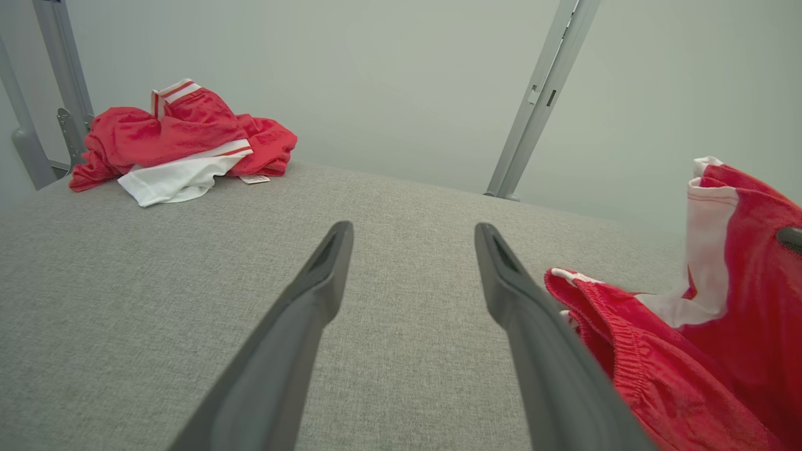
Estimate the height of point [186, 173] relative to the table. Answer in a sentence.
Measured up from the table, point [186, 173] is at 2.4 cm.

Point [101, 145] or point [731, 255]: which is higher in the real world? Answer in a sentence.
The one that's higher is point [731, 255].

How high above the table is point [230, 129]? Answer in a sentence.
Measured up from the table, point [230, 129] is at 5.5 cm.

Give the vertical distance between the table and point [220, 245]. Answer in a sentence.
Point [220, 245] is 0.0 cm above the table.

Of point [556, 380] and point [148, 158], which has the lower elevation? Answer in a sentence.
Of point [556, 380] and point [148, 158], point [148, 158] is lower.

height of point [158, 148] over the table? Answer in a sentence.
Measured up from the table, point [158, 148] is at 4.2 cm.

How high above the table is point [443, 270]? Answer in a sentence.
Measured up from the table, point [443, 270] is at 0.0 cm.

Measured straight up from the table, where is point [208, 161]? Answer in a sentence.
Relative to the table, the height of point [208, 161] is 3.2 cm.

